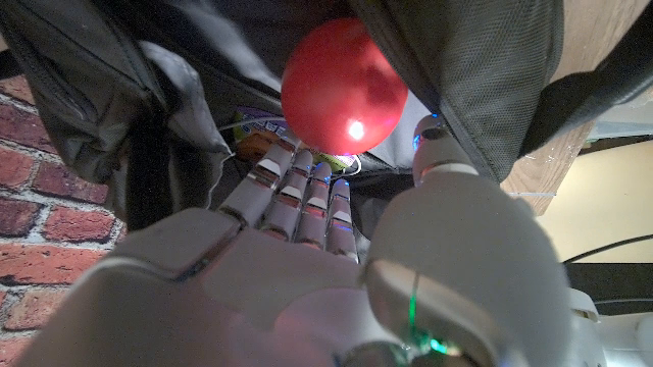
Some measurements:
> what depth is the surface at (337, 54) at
11.5 centimeters
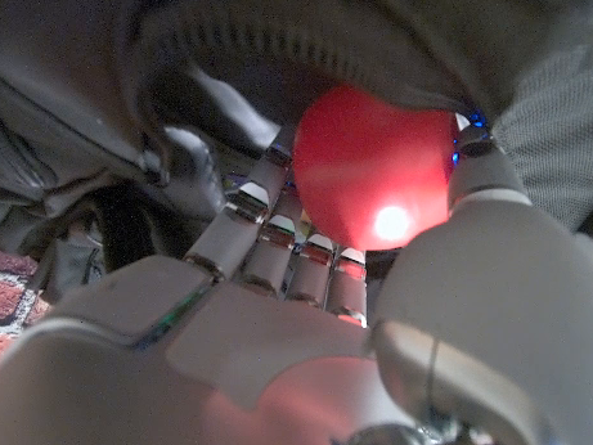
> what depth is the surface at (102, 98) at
9.9 centimeters
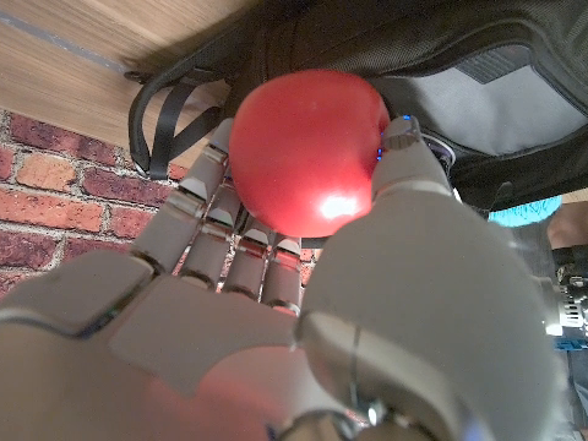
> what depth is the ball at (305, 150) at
10.4 centimeters
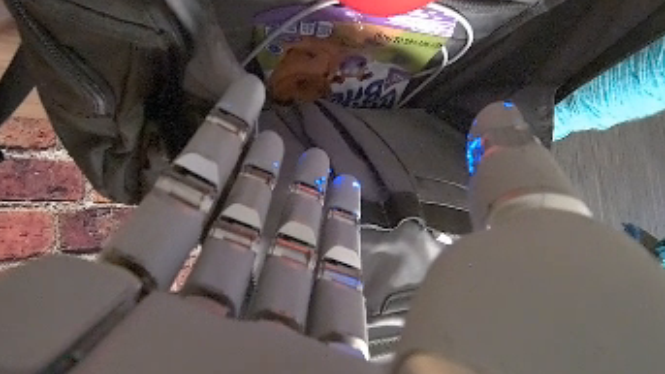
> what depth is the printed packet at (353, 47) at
32.7 centimeters
